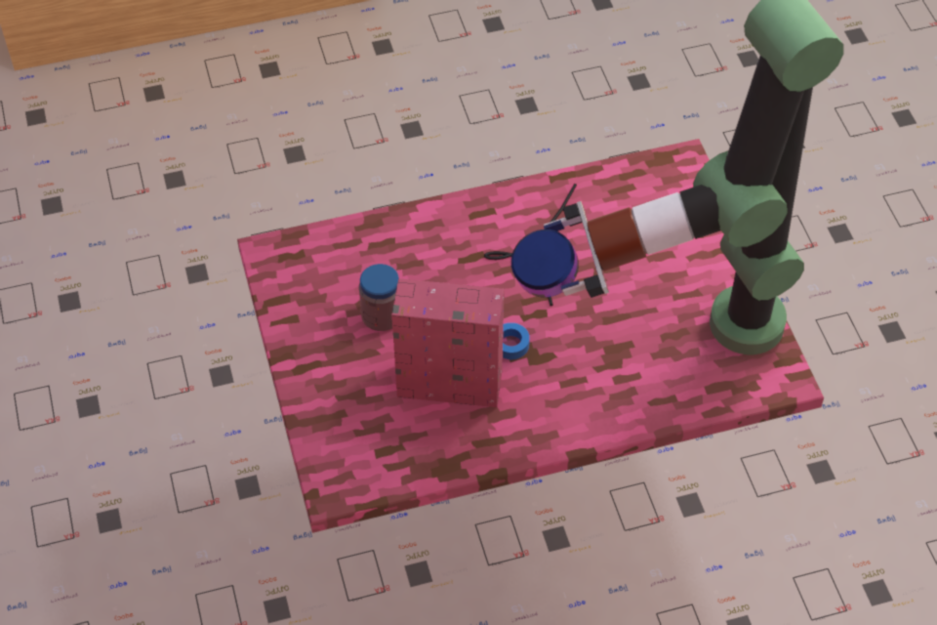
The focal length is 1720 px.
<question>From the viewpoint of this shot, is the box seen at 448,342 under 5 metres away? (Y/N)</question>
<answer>Y</answer>
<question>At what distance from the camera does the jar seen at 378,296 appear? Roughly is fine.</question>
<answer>2.5 metres.</answer>
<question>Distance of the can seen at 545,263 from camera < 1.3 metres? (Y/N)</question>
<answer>N</answer>
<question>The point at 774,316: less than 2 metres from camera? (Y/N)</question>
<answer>N</answer>
